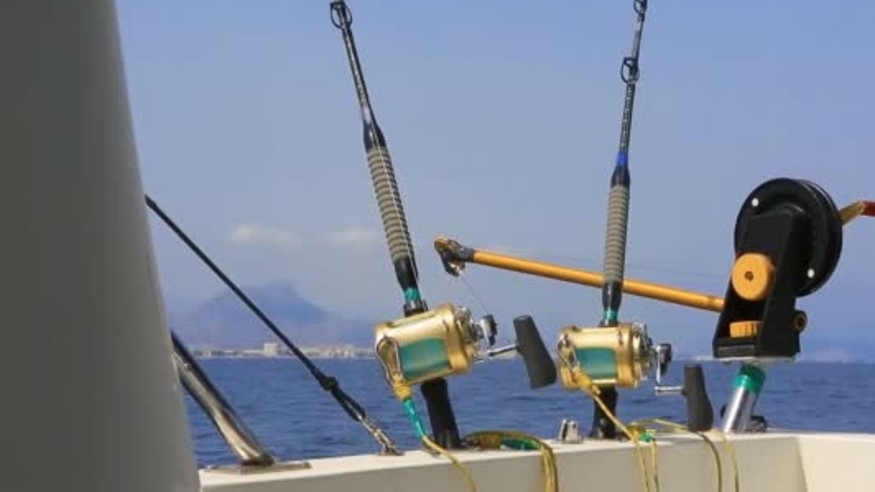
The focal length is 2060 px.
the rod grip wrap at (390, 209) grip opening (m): 0.04
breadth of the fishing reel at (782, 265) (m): 0.17
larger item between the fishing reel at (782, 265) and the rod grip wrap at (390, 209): fishing reel
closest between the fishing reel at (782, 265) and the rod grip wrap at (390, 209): rod grip wrap
